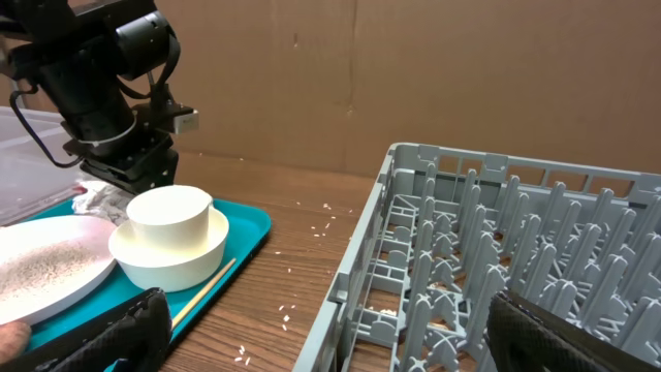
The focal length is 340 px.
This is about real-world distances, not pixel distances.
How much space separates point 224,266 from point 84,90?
0.222 m

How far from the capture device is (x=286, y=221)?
485 millimetres

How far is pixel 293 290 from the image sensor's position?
359 mm

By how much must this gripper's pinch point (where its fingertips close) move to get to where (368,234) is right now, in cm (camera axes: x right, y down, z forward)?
(3.7, 0.9, 20.6)

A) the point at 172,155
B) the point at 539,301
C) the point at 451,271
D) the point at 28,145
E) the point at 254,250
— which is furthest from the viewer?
the point at 28,145

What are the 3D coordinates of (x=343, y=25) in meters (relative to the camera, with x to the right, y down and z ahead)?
(0.026, -0.258, 0.540)

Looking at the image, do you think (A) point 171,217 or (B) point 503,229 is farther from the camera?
(B) point 503,229

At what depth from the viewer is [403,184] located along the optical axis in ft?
1.644

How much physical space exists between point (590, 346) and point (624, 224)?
1.318ft

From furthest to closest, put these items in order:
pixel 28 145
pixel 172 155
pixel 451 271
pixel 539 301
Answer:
pixel 28 145, pixel 172 155, pixel 451 271, pixel 539 301

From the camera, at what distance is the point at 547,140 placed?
531 millimetres

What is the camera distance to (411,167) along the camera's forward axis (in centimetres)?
50.5

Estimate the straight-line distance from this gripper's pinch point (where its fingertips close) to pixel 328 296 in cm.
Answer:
12.9

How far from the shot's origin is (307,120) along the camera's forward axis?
0.626 metres

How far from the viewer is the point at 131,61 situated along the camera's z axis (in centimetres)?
32.0

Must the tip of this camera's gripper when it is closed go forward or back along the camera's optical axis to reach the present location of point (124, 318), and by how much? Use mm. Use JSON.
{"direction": "back", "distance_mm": 20}

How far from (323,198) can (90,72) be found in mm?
350

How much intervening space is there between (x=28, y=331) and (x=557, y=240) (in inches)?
20.77

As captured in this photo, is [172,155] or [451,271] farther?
[172,155]

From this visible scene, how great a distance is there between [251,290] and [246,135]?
15.46 inches

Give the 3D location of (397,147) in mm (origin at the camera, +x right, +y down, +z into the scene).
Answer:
(102, -55, 493)

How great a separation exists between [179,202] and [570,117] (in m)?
0.564

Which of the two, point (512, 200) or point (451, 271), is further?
point (512, 200)

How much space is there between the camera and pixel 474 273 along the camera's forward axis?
321 mm

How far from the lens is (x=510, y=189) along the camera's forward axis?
0.445m

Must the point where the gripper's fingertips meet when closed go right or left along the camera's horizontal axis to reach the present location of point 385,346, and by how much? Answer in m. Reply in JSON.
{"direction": "right", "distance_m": 0.052}

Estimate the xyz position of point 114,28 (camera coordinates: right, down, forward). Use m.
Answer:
(-0.197, -0.144, 0.305)
